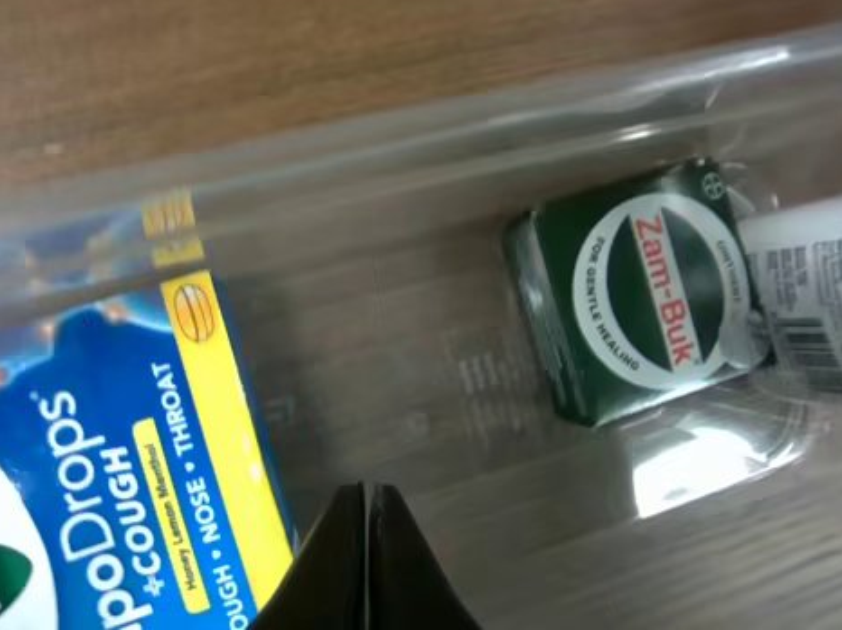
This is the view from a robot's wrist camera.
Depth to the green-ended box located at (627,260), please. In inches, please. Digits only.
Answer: 6.2
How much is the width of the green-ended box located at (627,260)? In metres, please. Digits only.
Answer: 0.061
